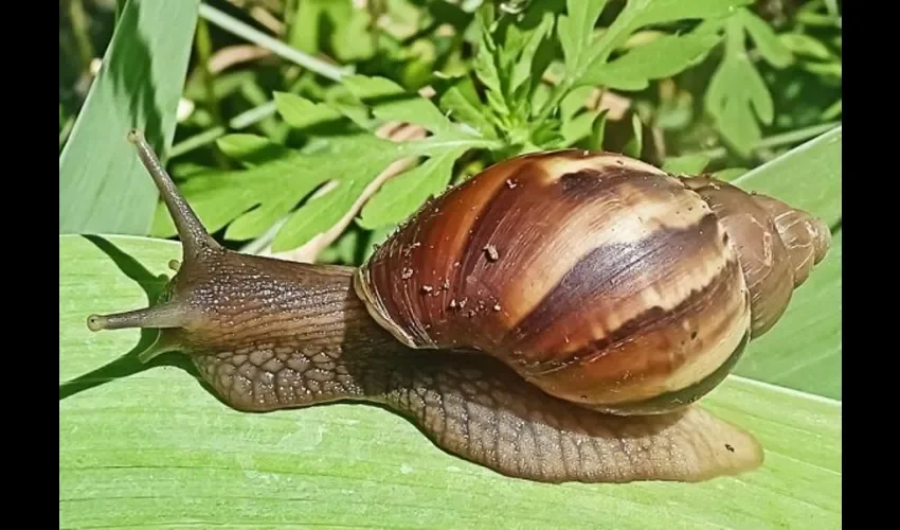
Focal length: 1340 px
Can you tell how far the snail shell is from the camera?
A. 20.0 cm
B. 9.4 cm
A.
Depth estimate for the spot at x=112, y=217, please.
A. 44.9 cm
B. 22.1 cm
C. 10.9 cm
D. 5.4 cm
B.
does the spot at x=564, y=236 exceed 9.7 cm in distance from the camera
A. No
B. Yes
B.
